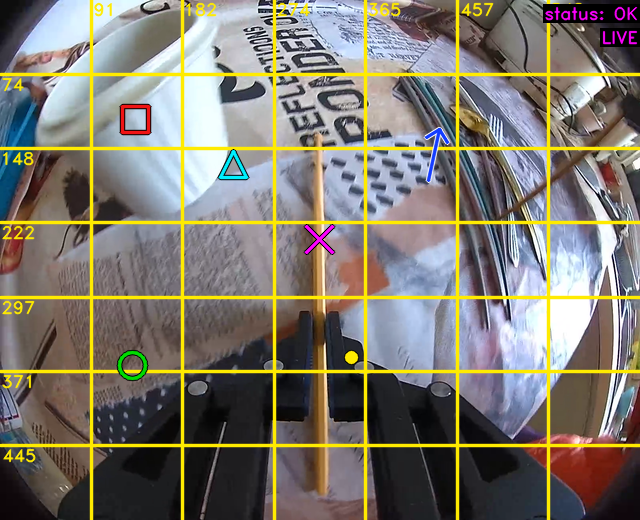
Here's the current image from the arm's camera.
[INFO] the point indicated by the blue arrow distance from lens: 17.7cm
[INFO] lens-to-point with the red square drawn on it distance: 5.4cm
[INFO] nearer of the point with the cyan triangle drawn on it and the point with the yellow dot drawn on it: the point with the yellow dot drawn on it
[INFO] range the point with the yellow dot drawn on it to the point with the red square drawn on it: 11.5cm
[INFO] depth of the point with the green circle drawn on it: 10.4cm
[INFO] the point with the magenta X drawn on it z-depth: 13.3cm
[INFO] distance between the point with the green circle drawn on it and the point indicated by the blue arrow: 29.0cm
